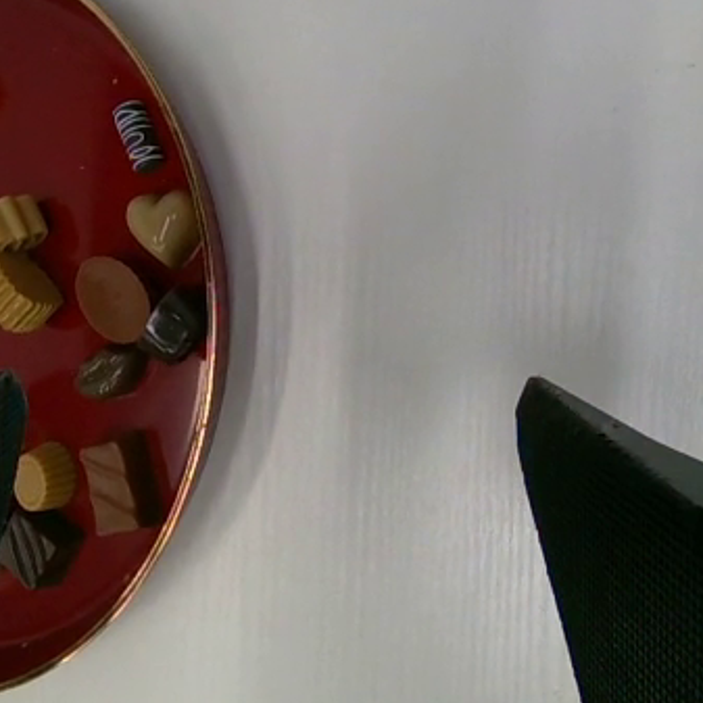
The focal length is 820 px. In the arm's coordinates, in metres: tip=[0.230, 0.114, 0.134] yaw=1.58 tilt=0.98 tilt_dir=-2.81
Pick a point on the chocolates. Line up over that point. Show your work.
Chocolates: at (19, 293)
Spot straight below the gripper: (441, 362)
Error right in the image ≈ -0.147 m
Error up in the image ≈ 0.022 m
Image right, in the arm's axes = (cos(yaw), sin(yaw)) = (cos(1.58), sin(1.58)) = (-0.009, 1.000)
Image up, in the arm's axes = (-sin(yaw), cos(yaw)) = (-1.000, -0.009)
Move = error right × image right + error up × image up = -0.147 × (-0.009, 1.000) + 0.022 × (-1.000, -0.009) = (-0.021, -0.147) m
Target = tip + move = (0.230, 0.114) + (-0.021, -0.147) = (0.209, -0.033) m
Length of the move = √((-0.021)² + (-0.147)²) = 0.148 m
Lined up to begin with (within 0.02 m)? 0.148 ≥ 0.02, so no
